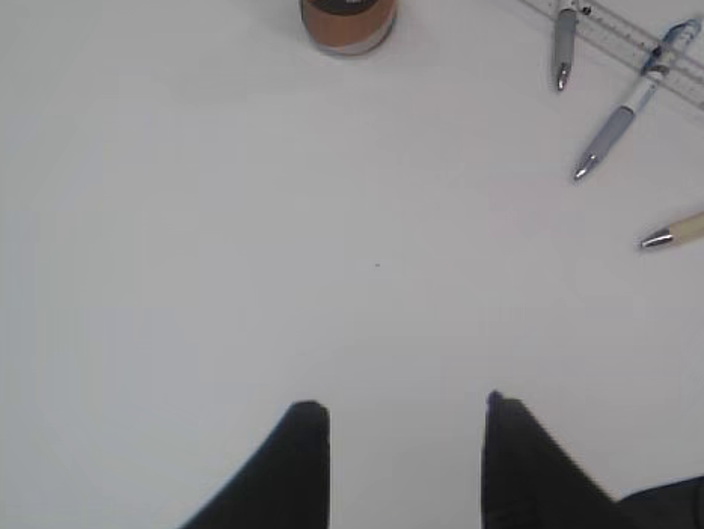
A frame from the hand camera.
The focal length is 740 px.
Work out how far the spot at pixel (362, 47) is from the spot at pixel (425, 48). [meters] 0.040 m
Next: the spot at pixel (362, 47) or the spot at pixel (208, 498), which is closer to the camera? the spot at pixel (208, 498)
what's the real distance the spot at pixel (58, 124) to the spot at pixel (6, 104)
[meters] 0.033 m
